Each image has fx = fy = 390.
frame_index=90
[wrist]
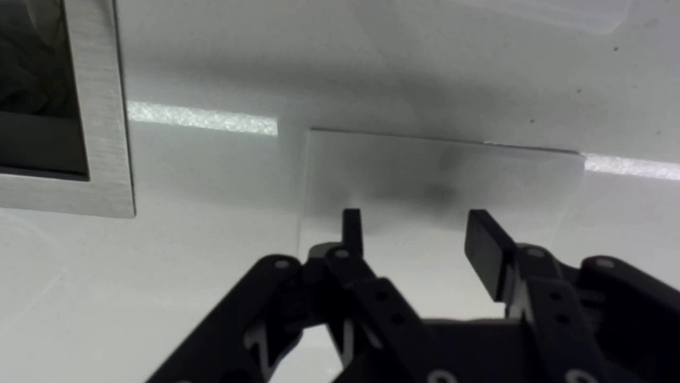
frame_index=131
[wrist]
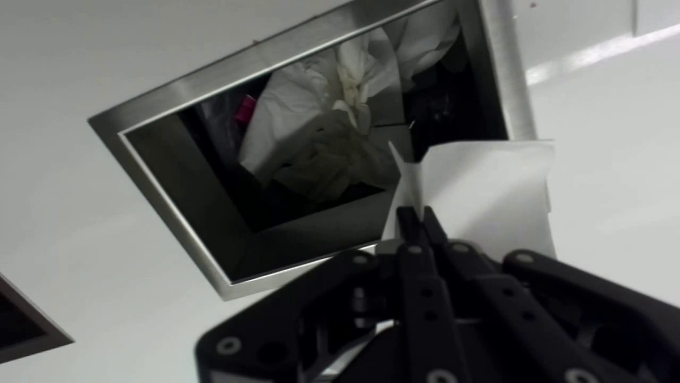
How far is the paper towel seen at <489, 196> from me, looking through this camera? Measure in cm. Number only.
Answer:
16.5
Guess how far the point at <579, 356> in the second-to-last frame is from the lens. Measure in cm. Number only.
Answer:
7.4
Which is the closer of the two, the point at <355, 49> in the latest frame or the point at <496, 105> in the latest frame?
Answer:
point at <496, 105> in the latest frame
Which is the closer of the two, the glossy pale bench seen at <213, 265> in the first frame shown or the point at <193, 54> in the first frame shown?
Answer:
point at <193, 54> in the first frame shown
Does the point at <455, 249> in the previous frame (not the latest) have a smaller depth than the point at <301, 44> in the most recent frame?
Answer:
yes
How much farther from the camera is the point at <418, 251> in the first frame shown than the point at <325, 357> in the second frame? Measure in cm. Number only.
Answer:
7.8
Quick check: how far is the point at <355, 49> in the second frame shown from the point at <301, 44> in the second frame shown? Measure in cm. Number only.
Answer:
19.6
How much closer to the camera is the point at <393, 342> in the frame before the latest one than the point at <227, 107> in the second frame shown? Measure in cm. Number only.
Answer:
39.0
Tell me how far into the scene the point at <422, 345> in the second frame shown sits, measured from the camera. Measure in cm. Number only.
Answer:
7.7
